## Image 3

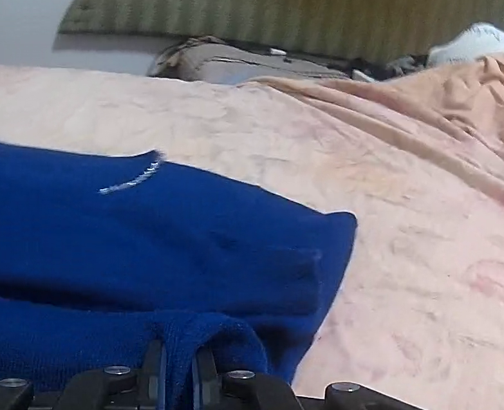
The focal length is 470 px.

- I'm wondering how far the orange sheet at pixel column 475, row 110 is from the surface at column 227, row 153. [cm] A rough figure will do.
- 46 centimetres
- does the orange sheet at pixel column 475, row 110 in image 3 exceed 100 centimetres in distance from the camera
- no
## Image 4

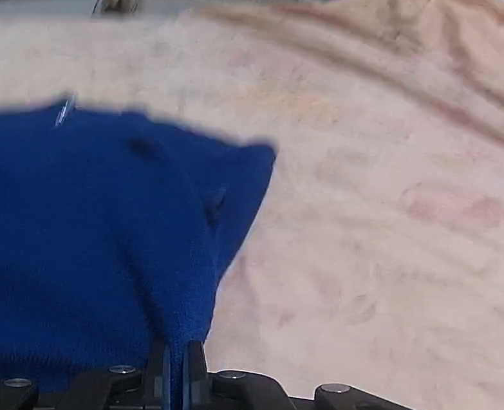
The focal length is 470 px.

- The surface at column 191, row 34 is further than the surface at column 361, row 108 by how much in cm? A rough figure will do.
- 18 centimetres
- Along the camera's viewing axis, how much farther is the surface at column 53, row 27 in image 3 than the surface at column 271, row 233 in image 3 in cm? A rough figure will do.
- 107 centimetres
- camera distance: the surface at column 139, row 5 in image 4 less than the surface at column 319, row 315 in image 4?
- no
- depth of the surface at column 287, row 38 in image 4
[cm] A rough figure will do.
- 60 centimetres
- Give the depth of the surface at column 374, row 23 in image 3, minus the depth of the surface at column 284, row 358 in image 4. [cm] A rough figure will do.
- 138 centimetres
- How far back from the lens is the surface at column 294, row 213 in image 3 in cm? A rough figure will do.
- 35 centimetres
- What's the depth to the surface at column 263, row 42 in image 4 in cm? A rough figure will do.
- 60 centimetres
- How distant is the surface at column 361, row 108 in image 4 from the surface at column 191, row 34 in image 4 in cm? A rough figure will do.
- 29 centimetres
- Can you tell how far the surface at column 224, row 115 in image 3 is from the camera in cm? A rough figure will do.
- 60 centimetres
